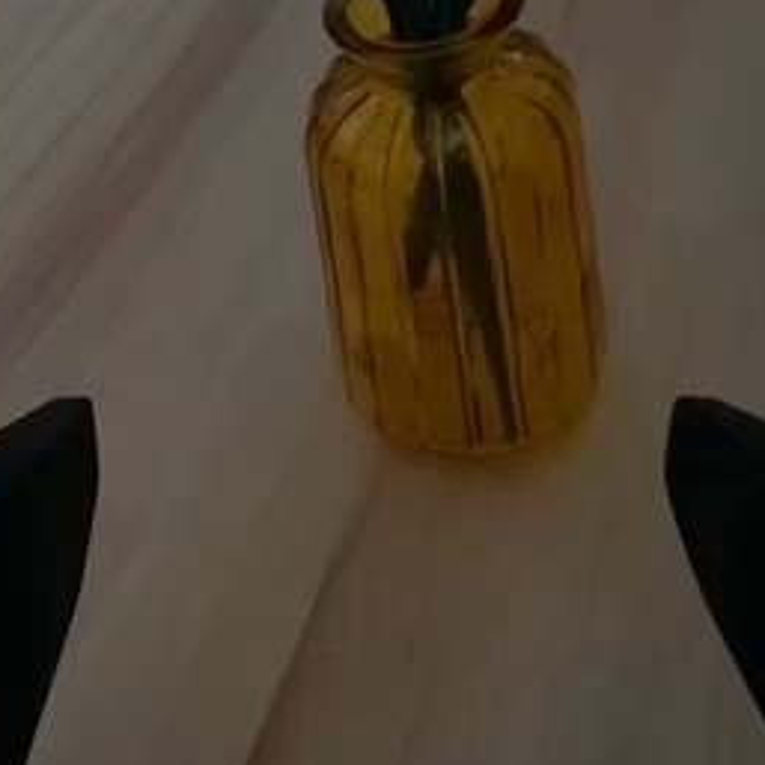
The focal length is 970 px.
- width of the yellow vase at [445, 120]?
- approx. 2.3 in
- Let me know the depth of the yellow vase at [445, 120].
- approx. 7.3 in
